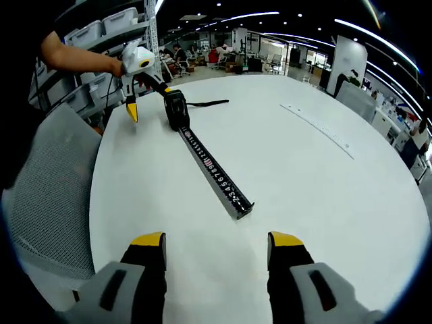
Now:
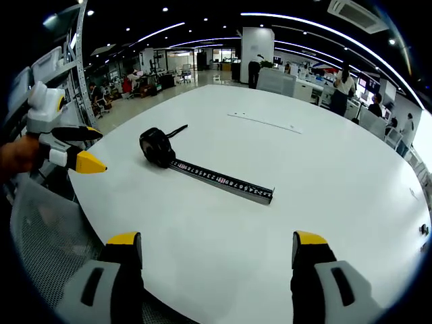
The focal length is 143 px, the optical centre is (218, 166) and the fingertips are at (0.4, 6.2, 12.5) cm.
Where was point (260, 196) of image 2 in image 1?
[231, 203]
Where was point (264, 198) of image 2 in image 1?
[234, 208]
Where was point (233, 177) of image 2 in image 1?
[220, 166]
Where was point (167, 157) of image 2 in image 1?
[180, 121]
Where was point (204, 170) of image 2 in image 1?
[200, 145]
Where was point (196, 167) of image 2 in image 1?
[196, 140]
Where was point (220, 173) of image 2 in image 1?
[212, 155]
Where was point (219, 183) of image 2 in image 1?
[203, 165]
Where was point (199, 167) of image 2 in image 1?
[198, 141]
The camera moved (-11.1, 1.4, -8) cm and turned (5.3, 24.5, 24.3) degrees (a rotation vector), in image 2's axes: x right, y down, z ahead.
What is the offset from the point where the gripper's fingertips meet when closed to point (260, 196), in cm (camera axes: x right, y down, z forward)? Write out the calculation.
In image 1: (231, 203)
Lens distortion: small
With the camera's turn undone = (231, 203) rotated by (-5.3, -24.5, -24.3) degrees = (188, 223)
Shift in x = 188 − 260 = -72 px
Pixels from centre = 188 − 218 = -30 px
Depth = (focal length × move right − pixels from centre × move ahead) ÷ shift = (143 × (-11.1) − (-30) × (-8)) ÷ (-72) = (-1587.3 − 240) ÷ (-72) = -1827.3 ÷ (-72) = 25.4 cm
Right of the camera ≈ 7.7 cm
Down from the camera ≈ 5.4 cm
Offset = (right, down, depth) − fingertips = (7.7, 5.4, 25.4) − (0.4, 6.2, 12.5) = (7.3, -0.8, 12.9) cm
Between the fingers? no
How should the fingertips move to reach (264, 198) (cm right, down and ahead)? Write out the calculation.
In image 1: (234, 208)
Lens distortion: small
With the camera's turn undone = (234, 208) rotated by (-5.3, -24.5, -24.3) degrees = (193, 226)
Shift in x = 193 − 264 = -71 px
Pixels from centre = 193 − 218 = -25 px
Depth = (focal length × move right − pixels from centre × move ahead) ÷ shift = (143 × (-11.1) − (-25) × (-8)) ÷ (-71) = (-1587.3 − 200) ÷ (-71) = -1787.3 ÷ (-71) = 25.2 cm
Right of the camera ≈ 8.4 cm
Down from the camera ≈ 5.8 cm
Offset = (right, down, depth) − fingertips = (8.4, 5.8, 25.2) − (0.4, 6.2, 12.5) = (8.0, -0.4, 12.7) cm
Between the fingers? no
